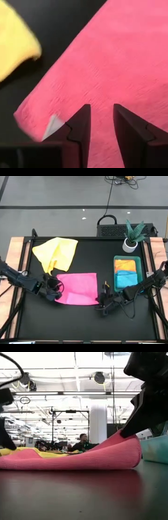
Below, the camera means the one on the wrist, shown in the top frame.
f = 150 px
Question: how far do I still have to push forward to be even with the pink towel near (x=149, y=60)
A) 3 cm
B) 6 cm
Answer: B

Question: Distance and direction, both horizontal and vertical, from the gripper's aim to the pink towel near (x=149, y=60)?
A) left by 5 cm and up by 3 cm
B) right by 5 cm and down by 3 cm
C) left by 5 cm and down by 3 cm
D) right by 5 cm and up by 3 cm
Answer: D

